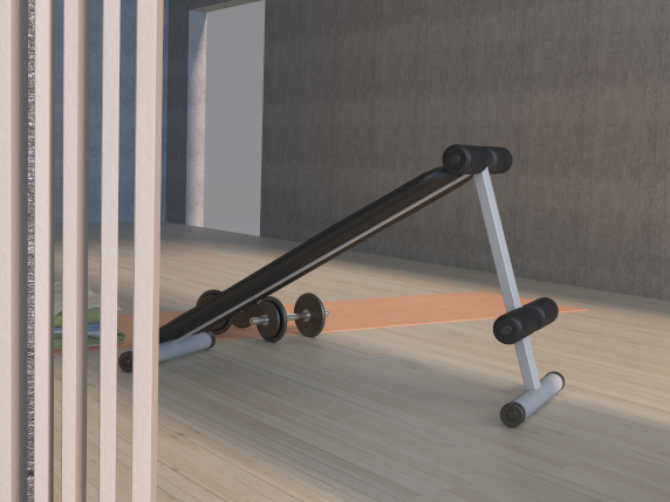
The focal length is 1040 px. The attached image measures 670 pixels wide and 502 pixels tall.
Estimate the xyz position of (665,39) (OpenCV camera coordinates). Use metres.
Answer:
(1.71, -1.10, 5.44)

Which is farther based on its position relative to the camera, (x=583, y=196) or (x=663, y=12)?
(x=583, y=196)

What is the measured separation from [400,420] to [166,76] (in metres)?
8.06

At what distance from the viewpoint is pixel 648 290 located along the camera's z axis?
18.3ft

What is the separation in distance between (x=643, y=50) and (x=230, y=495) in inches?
165

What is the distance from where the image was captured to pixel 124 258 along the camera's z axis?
6794 millimetres

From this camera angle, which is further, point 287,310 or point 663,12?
point 663,12

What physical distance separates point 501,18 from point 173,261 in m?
2.56

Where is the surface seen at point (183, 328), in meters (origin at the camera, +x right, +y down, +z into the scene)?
(-0.48, 0.25, 3.29)

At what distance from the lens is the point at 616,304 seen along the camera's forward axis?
526 cm

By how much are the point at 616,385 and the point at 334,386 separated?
92 centimetres

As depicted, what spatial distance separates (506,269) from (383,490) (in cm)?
96

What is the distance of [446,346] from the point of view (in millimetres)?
3936

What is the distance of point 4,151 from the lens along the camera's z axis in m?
0.78

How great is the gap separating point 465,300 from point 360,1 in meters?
3.20

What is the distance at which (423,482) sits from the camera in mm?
2280

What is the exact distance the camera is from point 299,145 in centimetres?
837

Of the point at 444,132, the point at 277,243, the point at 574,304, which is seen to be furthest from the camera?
the point at 277,243

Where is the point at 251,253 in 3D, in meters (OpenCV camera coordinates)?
(-0.60, 0.02, 7.37)

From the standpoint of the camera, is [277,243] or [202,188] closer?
[277,243]

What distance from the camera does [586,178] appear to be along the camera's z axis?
591 cm

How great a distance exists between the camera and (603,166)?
19.0ft

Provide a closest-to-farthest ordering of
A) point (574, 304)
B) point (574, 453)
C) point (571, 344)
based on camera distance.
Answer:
1. point (574, 453)
2. point (571, 344)
3. point (574, 304)
